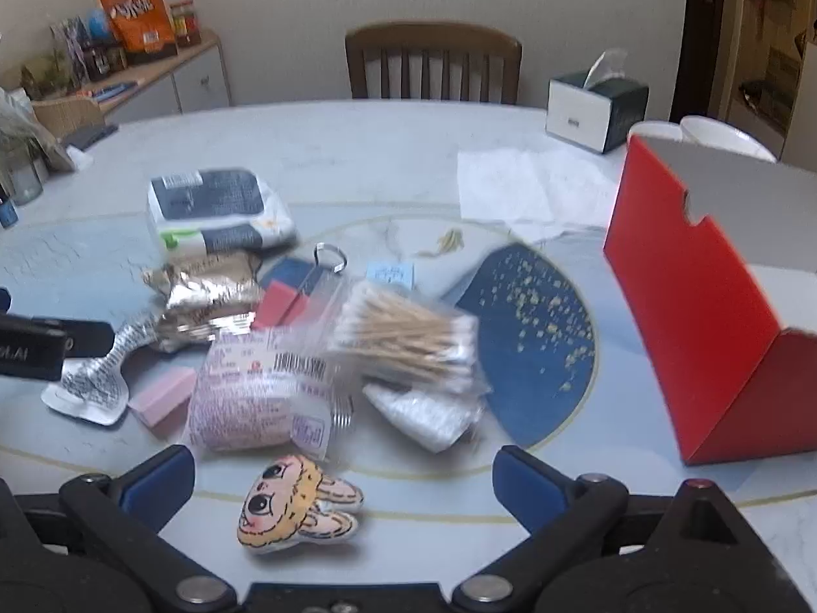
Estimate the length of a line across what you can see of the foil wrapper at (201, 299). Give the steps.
Actual size ≈ 6.7 cm
Endpoints: (161, 309), (259, 287)
Apparent size = √((259 - 161)² + (309 - 287)²) = 100 px
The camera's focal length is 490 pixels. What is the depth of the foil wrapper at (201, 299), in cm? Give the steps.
Depth = focal length · actual size / apparent size = 490 · 6.7 / 100 = 32.8 cm
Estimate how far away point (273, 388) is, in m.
0.234
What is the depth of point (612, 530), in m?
0.077
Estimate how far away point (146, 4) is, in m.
0.895
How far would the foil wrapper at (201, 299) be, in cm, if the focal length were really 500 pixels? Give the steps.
Depth = focal length · actual size / apparent size = 500 · 6.7 / 100 = 33.5 cm
